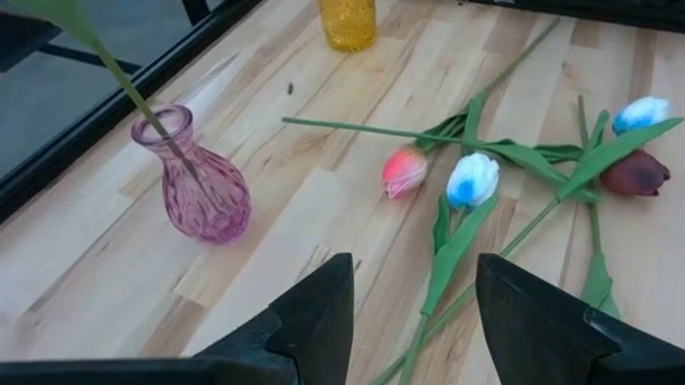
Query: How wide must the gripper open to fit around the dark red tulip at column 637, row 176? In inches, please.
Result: It measures about 1.5 inches.
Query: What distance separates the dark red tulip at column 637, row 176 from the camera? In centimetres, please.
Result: Roughly 31.3 centimetres.
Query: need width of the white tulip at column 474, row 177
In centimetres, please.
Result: Just about 3.4 centimetres.
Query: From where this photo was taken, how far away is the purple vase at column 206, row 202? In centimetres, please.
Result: It's 29.5 centimetres away.
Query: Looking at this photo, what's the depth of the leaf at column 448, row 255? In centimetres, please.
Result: About 29.7 centimetres from the camera.
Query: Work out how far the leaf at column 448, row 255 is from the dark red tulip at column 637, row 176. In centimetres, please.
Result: It's about 15.6 centimetres.
